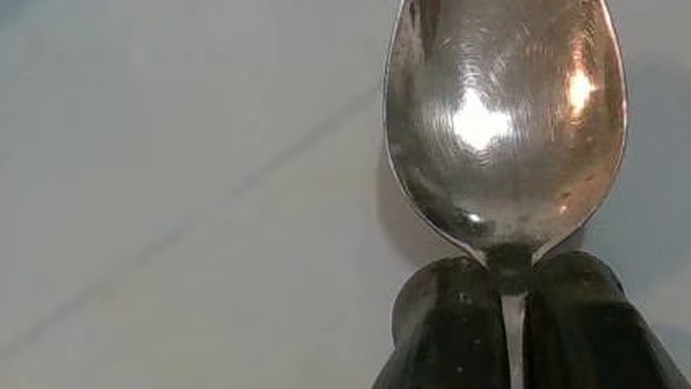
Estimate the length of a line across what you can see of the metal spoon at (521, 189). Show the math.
Real span ≈ 3.4 cm
Opposite edges: (401, 184), (605, 193)
Apparent span = sqrt((605 - 401)^2 + (193 - 184)^2) = 204 px
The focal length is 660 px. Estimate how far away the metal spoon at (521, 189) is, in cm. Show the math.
Distance from the camera = focal length * real span / apparent span = 660 * 3.4 / 204 = 11.0 cm
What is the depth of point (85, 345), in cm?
12.1
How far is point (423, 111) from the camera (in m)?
0.108
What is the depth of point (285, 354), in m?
0.116
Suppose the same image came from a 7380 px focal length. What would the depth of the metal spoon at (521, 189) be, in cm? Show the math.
Distance from the camera = focal length * real span / apparent span = 7380 * 3.4 / 204 = 123.0 cm
